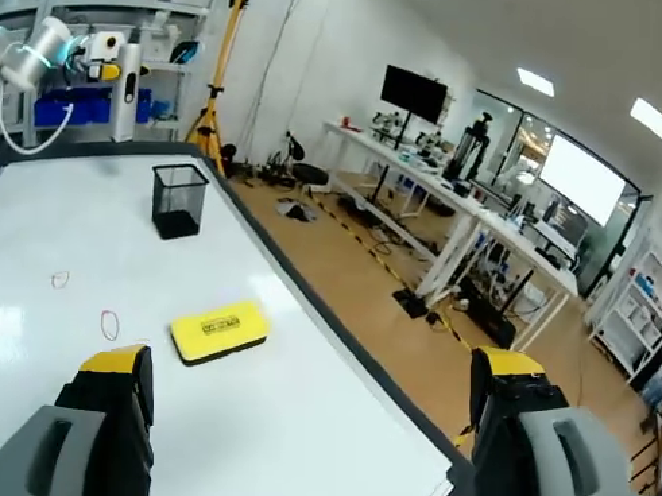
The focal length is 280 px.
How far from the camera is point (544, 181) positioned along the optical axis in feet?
5.02

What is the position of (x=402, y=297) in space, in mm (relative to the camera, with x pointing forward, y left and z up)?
(1881, -488, -338)

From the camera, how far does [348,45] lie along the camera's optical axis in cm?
254.2

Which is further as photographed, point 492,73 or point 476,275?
point 492,73

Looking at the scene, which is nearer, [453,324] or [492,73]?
[453,324]

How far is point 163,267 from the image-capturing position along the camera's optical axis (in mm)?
352

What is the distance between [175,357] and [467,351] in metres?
1.83

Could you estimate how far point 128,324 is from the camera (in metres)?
0.26

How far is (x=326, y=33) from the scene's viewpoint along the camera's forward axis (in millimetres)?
2302

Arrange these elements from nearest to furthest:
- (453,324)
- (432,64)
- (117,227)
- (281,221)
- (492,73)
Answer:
1. (117,227)
2. (453,324)
3. (281,221)
4. (432,64)
5. (492,73)

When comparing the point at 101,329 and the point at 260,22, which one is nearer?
the point at 101,329

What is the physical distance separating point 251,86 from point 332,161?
1422mm

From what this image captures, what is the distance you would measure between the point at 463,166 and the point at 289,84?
8.744 feet

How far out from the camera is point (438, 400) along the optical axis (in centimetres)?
124.5

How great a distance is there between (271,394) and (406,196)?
3793 millimetres

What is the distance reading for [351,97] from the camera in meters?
3.04

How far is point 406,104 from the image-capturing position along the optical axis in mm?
2225

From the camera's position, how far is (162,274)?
1.123ft

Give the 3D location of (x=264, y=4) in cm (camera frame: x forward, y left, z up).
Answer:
(176.5, 54.4, 212.9)

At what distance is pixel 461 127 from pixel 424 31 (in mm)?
2533

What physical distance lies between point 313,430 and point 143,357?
9.21 inches

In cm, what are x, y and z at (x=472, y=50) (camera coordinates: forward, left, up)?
(331.6, -234.8, 307.9)

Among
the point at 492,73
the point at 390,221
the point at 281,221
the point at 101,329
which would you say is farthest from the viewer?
the point at 492,73
